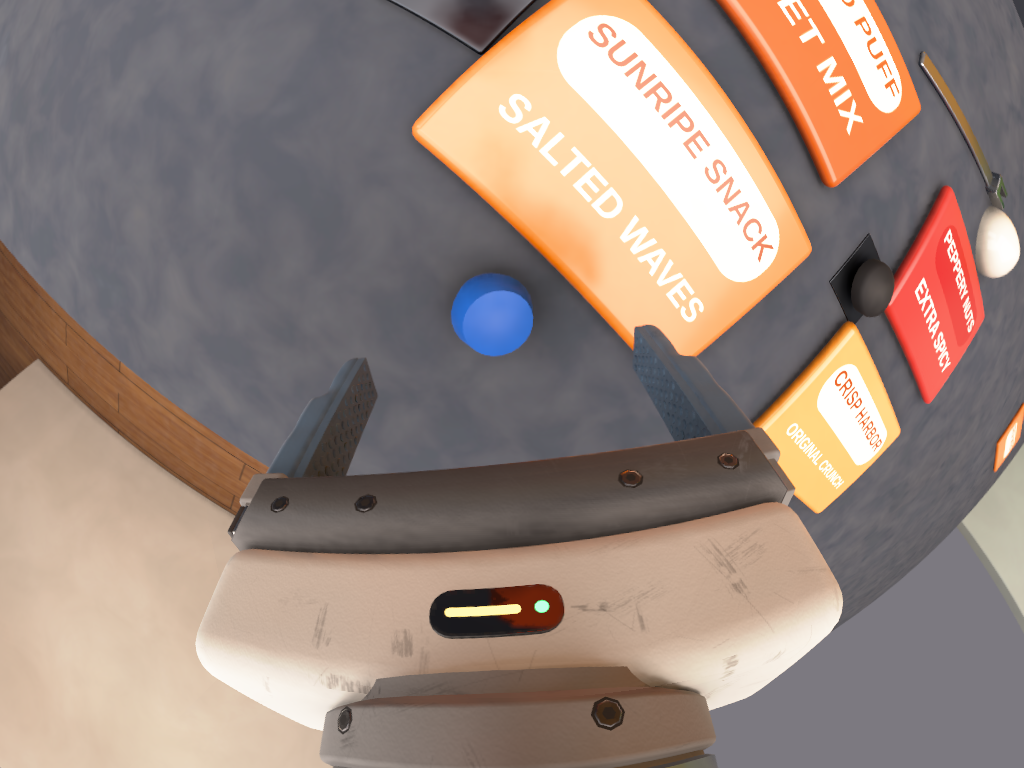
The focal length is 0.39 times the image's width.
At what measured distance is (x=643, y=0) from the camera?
4.89 inches

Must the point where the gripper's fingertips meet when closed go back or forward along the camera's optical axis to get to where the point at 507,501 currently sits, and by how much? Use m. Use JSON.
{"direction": "back", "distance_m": 0.094}

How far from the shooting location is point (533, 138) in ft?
0.54

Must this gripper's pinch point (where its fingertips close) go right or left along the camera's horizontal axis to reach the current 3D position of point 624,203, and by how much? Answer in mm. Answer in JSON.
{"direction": "right", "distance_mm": 61}

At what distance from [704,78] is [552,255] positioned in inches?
5.08

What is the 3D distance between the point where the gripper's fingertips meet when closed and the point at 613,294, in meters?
0.08

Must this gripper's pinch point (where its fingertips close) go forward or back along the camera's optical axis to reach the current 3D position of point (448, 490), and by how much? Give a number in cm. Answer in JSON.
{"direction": "back", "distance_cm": 9.1}

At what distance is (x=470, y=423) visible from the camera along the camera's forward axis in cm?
26.7

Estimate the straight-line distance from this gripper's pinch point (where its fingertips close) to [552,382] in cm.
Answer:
9.5

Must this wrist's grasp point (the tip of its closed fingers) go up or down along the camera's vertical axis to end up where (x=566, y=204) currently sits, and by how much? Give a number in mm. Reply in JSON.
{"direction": "up", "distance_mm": 79}

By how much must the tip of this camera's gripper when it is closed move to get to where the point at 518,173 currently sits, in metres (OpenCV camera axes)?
(0.008, -0.092, 0.010)

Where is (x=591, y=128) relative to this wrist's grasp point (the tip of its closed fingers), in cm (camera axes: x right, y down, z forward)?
(4.3, -11.3, -0.1)

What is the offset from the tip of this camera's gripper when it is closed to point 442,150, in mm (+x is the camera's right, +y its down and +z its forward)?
(-29, -102, 3)

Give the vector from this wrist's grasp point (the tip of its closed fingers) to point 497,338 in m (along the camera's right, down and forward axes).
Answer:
(-0.003, -0.013, 0.035)

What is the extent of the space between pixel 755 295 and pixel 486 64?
0.20 metres

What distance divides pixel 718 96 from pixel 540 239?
4.99 inches

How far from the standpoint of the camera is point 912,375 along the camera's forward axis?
0.27 meters

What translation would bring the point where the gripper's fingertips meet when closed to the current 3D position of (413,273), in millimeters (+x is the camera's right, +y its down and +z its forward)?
(-50, -52, 48)

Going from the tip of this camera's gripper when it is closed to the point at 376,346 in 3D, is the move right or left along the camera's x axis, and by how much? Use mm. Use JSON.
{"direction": "left", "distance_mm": 78}

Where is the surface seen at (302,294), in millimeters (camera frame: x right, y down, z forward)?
(-125, -54, 213)
